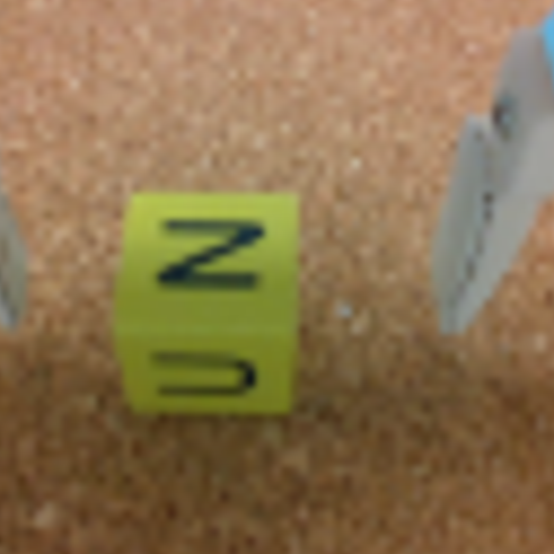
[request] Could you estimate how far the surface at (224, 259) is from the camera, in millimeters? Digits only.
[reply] 179
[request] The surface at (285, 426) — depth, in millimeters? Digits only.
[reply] 196
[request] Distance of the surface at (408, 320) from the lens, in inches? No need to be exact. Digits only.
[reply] 8
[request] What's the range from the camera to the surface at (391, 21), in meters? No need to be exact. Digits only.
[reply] 0.27
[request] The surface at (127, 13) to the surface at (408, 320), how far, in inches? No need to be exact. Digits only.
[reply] 5
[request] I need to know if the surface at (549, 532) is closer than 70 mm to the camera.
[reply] no
